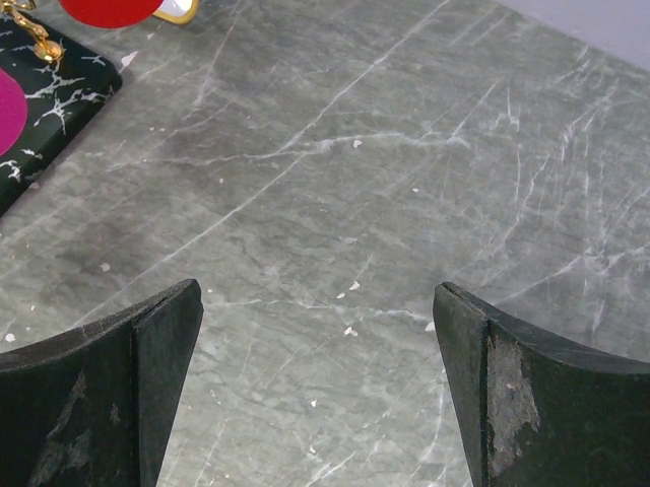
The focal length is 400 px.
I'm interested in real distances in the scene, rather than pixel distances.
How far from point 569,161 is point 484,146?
91mm

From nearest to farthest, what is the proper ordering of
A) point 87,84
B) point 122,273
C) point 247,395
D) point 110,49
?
point 247,395 < point 122,273 < point 87,84 < point 110,49

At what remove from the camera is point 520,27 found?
18.24 inches

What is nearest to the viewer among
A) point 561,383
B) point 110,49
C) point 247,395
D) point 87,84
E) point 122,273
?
point 561,383

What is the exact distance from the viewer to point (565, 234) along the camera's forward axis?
0.392 metres

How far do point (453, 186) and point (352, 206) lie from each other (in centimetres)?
10.5

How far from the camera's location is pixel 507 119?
427mm

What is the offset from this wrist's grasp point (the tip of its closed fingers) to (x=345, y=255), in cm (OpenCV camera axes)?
(1.5, -0.3, 22.5)

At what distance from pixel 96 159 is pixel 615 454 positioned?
443 millimetres

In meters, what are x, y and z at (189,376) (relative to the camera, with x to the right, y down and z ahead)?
(-0.121, 0.116, 0.337)

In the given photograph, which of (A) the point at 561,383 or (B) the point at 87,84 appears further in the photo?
(B) the point at 87,84

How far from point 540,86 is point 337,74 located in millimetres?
227

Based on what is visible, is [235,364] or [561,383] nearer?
[561,383]

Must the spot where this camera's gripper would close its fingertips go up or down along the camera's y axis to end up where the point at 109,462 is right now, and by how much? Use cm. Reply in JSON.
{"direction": "down", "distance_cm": 3.1}

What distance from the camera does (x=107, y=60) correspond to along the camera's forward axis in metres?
0.399

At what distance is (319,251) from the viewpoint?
37.4 cm

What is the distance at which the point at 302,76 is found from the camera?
42.9cm

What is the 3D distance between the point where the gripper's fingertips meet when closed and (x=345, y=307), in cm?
21.6

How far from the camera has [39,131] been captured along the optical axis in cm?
37.4

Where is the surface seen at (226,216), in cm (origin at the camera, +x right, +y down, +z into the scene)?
(-10.0, -2.3, 37.9)

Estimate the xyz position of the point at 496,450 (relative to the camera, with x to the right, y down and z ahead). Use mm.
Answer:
(40, 51, 96)

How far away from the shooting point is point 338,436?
1.082 feet

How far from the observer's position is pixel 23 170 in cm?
36.4

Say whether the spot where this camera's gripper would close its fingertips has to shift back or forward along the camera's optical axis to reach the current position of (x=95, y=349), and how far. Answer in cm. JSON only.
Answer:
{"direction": "back", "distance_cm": 6.8}

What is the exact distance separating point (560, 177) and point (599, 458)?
1.340ft

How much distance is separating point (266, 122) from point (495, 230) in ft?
0.833

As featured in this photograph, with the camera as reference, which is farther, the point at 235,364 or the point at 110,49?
the point at 110,49
